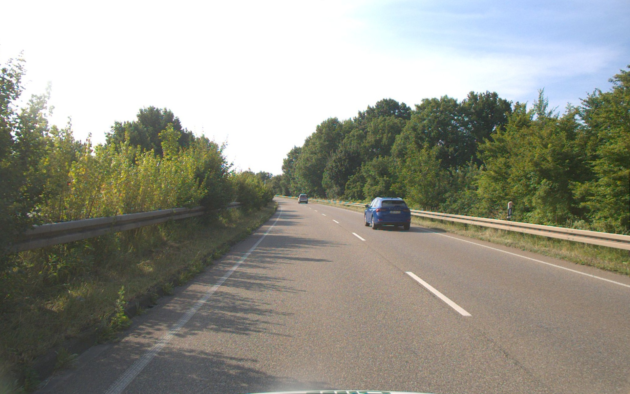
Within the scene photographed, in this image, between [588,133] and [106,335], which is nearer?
[106,335]

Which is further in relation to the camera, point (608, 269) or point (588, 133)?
point (588, 133)

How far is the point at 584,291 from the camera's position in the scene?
8740 mm

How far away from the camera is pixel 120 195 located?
9794 millimetres

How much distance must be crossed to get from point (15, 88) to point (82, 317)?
2.39 m

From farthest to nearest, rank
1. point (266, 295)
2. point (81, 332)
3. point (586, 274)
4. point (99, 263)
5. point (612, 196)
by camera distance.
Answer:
point (612, 196) → point (586, 274) → point (99, 263) → point (266, 295) → point (81, 332)

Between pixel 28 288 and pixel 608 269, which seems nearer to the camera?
pixel 28 288

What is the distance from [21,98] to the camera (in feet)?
18.5

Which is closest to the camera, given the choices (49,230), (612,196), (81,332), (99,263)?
(81,332)

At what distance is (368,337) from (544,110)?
20672 millimetres

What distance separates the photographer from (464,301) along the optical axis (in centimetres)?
784

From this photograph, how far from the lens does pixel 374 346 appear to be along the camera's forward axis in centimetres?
542

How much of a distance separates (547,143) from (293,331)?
57.3 feet

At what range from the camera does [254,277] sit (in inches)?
388

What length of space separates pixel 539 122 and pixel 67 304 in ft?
73.0

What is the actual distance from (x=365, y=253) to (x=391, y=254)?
0.69m

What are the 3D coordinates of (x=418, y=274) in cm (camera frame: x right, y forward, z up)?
(195, 1048, -152)

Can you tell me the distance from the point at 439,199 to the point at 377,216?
729 inches

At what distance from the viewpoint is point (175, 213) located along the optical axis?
13604 mm

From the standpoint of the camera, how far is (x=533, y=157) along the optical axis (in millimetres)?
20336

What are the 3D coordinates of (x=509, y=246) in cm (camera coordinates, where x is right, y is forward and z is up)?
(588, 1643, -156)

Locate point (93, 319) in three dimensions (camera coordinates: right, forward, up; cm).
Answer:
(-242, 566, -128)

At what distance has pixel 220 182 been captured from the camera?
19.6 m
